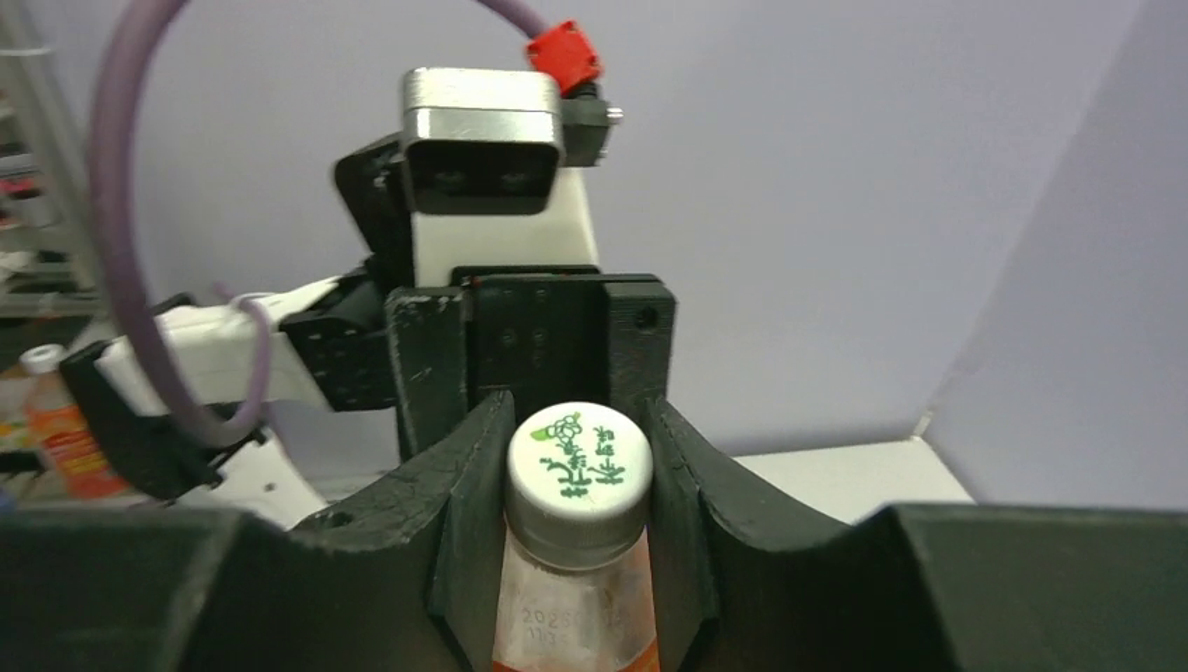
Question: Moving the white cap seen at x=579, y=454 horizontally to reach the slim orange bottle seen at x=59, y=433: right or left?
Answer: left

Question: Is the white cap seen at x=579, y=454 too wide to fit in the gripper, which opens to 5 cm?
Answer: no

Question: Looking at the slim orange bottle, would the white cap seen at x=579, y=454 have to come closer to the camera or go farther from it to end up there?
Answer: farther

